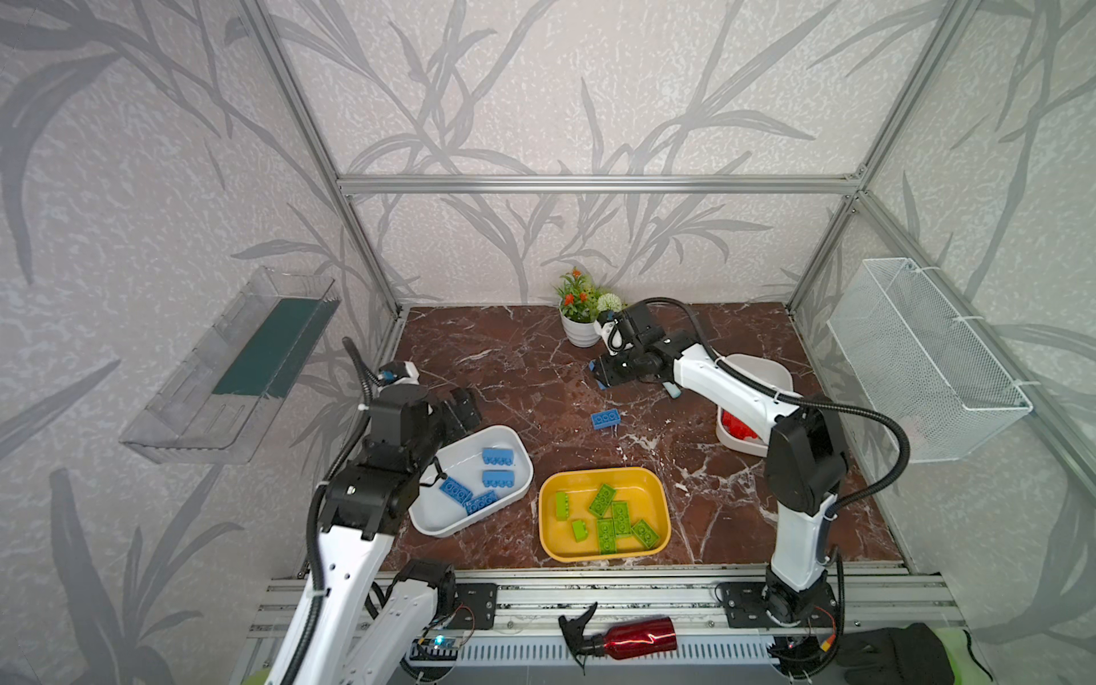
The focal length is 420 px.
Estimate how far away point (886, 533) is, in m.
0.835
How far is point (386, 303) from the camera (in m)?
1.230
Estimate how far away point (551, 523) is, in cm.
84.1
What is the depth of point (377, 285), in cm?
113.3
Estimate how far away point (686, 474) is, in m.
0.910
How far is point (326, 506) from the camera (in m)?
0.451
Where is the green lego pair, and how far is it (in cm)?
(619, 524), 82.1 cm
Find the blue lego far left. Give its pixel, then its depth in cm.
(471, 502), 85.7 cm
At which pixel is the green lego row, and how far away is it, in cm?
(580, 532), 80.6 cm
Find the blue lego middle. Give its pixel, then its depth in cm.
(492, 455), 90.7 cm
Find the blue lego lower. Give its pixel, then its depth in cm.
(492, 476), 91.6 cm
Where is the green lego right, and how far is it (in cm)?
(600, 504), 84.5 cm
